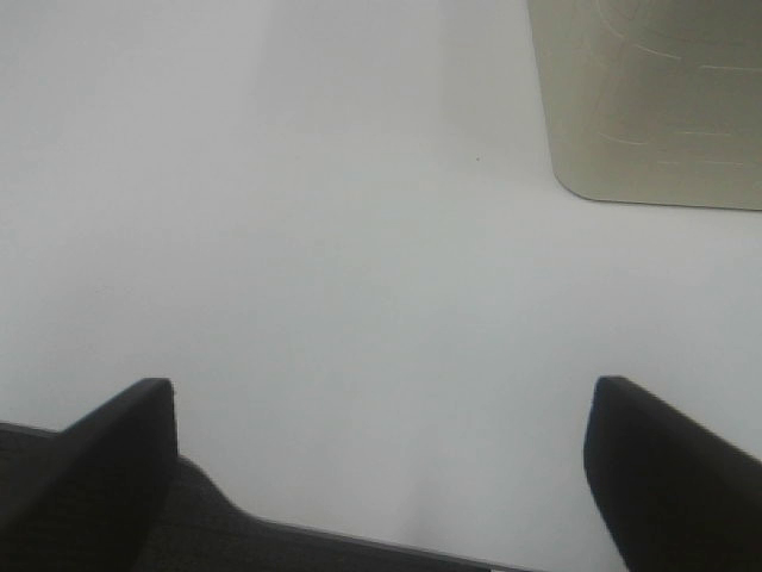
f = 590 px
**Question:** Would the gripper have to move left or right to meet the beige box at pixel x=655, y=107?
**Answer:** right

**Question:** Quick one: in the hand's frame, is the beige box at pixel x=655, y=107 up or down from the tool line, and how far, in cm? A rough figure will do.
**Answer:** 3 centimeters up

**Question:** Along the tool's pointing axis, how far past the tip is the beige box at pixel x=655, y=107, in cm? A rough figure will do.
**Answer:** approx. 25 centimeters

